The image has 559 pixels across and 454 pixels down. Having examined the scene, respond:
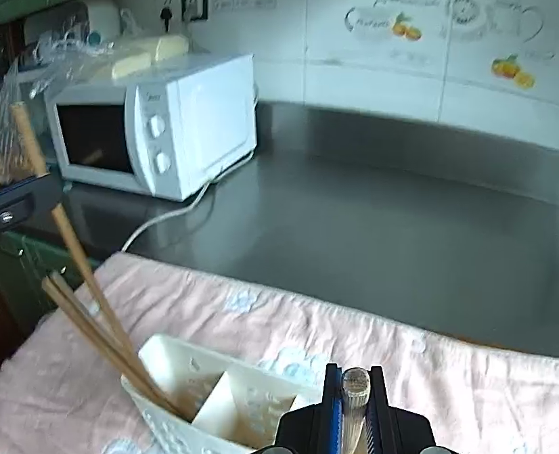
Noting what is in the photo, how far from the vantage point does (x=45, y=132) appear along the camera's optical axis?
1082 mm

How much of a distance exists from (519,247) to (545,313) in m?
0.177

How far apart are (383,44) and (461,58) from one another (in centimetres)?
17.4

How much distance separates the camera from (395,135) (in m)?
0.922

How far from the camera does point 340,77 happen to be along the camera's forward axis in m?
0.931

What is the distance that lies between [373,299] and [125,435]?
0.373m

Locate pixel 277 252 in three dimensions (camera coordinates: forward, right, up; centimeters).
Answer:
(67.4, -0.4, -4.1)

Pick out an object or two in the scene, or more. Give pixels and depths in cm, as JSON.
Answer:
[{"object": "white caddy", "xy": [208, 409], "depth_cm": 29.2}, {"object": "pink cloth", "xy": [485, 389], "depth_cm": 40.5}, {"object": "microwave", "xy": [160, 125], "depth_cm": 74.7}]

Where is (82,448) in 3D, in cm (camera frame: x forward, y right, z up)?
(37.4, -22.7, -23.0)

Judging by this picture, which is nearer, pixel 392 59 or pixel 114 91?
pixel 114 91

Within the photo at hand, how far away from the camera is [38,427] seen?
1.295 ft

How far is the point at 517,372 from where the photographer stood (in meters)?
0.417

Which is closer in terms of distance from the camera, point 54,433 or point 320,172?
point 54,433

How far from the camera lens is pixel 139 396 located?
28.0cm

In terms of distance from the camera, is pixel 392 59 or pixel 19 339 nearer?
pixel 392 59

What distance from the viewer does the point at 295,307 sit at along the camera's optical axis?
1.794 feet

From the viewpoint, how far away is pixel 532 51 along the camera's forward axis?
2.303 feet

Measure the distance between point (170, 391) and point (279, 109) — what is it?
815 mm
